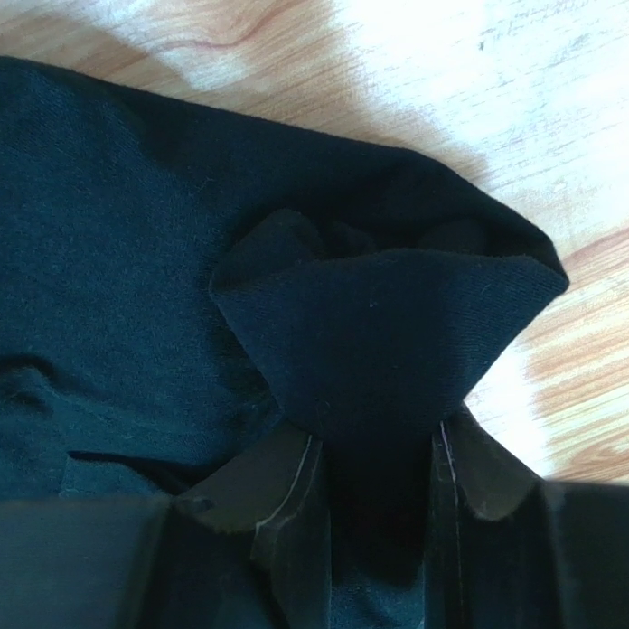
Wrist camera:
The fingertips would draw level with the fabric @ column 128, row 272 after a forward move of 17 mm.
The lateral offset of the fabric from the gripper fingertips is 59 mm to the left.
